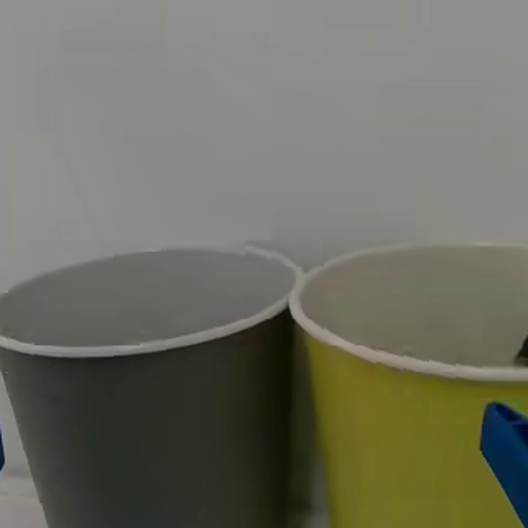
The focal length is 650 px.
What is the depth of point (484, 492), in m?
0.28
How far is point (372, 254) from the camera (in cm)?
42.9
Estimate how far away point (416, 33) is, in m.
0.41
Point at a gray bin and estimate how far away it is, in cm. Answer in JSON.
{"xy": [153, 428], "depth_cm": 34.3}
